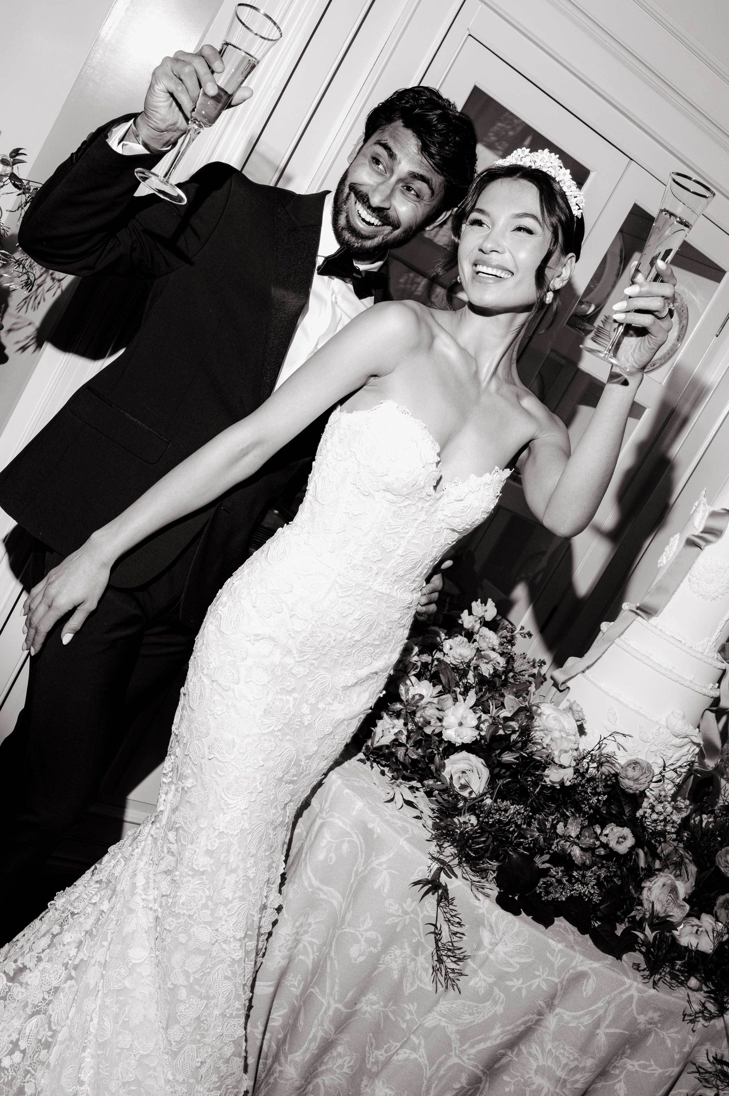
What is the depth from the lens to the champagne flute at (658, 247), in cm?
108.0
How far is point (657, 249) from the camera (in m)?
1.045
